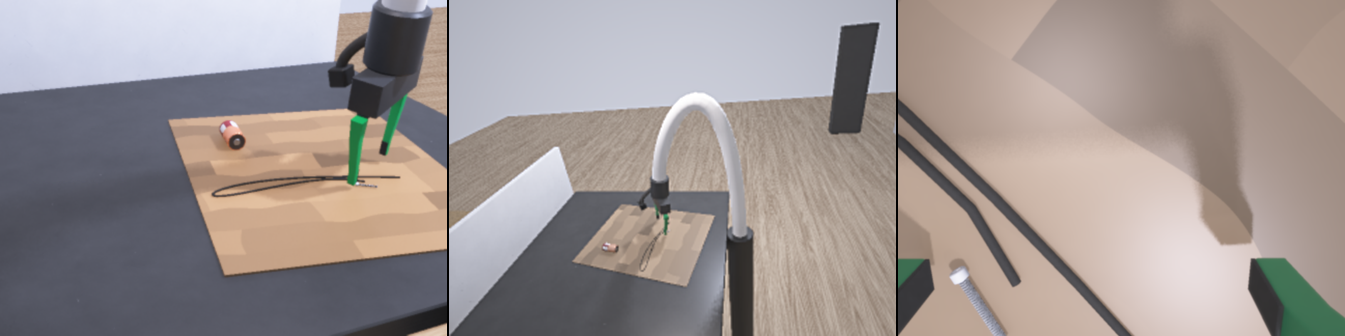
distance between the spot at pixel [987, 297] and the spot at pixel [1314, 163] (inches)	4.0
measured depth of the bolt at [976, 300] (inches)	4.4
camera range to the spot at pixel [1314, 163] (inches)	4.4
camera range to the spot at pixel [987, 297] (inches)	4.5
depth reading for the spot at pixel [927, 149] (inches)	4.1
